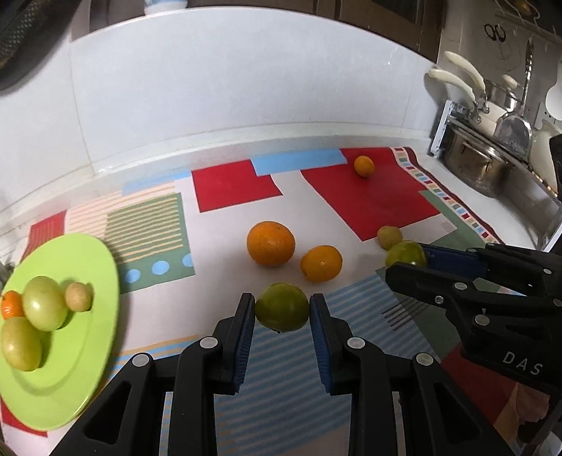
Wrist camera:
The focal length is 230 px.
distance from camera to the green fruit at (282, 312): 11.1 cm
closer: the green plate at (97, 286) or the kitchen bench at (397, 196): the green plate
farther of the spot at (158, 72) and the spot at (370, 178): the spot at (370, 178)
